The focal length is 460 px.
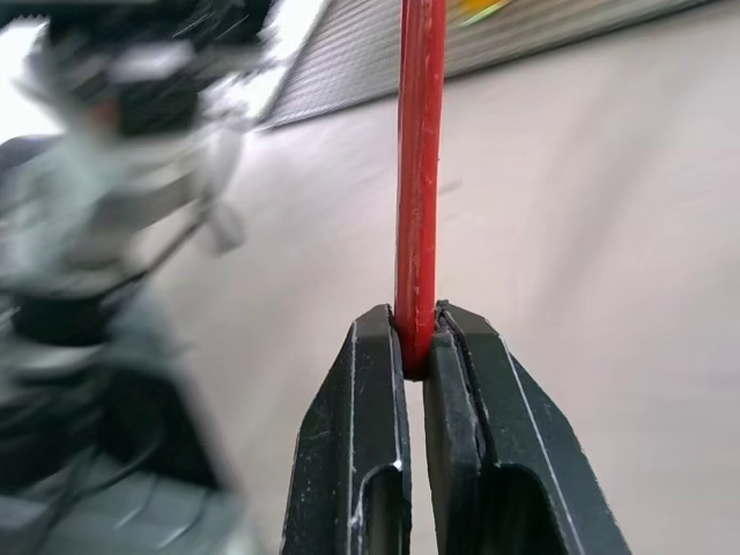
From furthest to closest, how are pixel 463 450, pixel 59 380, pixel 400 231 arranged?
1. pixel 59 380
2. pixel 400 231
3. pixel 463 450

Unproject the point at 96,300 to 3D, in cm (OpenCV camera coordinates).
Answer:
(-15.9, 1.5, 26.3)

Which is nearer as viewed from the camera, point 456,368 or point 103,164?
point 456,368

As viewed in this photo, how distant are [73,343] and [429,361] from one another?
0.267 meters

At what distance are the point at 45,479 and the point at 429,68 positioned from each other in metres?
0.334

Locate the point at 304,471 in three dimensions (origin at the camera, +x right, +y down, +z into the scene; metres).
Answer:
(-0.008, 0.026, 0.059)

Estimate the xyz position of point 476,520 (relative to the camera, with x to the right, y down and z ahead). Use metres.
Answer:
(0.015, 0.034, 0.061)

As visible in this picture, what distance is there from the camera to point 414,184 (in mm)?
78

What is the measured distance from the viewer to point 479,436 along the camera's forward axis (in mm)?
62

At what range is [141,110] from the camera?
0.153 meters

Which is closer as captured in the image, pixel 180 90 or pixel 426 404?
pixel 426 404

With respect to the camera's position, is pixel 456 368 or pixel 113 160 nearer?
pixel 456 368

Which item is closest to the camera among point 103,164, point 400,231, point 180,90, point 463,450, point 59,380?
point 463,450

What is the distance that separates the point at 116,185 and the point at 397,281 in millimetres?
174

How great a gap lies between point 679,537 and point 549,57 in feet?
0.664

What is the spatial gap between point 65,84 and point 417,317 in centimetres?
15.3

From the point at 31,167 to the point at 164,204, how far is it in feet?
0.216

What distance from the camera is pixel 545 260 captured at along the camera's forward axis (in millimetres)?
171

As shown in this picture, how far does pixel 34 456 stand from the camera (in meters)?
0.270

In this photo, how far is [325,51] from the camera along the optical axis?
404 millimetres

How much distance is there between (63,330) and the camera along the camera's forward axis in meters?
0.260

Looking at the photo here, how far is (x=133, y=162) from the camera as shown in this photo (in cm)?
18.7

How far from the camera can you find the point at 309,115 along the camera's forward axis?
0.365 m
